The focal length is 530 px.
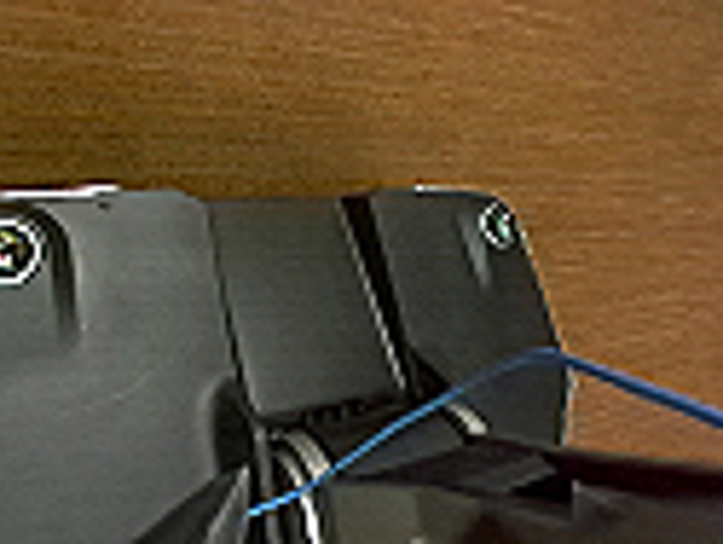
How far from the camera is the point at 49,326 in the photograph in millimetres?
412

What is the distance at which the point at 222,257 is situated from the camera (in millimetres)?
542

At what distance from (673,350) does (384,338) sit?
0.84 m

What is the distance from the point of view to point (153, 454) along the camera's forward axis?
41.9cm

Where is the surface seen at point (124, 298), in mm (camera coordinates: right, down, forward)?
(-207, 23, 445)

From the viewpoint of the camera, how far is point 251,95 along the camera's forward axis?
0.85 metres

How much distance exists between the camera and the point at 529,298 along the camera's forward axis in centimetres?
68.7

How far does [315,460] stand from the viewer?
395 millimetres

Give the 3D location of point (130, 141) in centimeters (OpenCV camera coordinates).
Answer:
(-34.8, -19.6, 76.8)

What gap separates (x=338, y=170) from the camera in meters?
0.74

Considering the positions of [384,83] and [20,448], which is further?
[384,83]

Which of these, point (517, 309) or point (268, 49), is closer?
point (517, 309)

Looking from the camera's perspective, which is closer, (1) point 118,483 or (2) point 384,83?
(1) point 118,483

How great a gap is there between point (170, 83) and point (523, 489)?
0.75 metres

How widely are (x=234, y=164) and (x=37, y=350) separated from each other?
1.234 ft

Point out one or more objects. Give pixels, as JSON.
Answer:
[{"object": "blue cable", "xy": [650, 384]}]

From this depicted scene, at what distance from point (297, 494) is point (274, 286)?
0.764 feet

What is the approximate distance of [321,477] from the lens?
375 mm
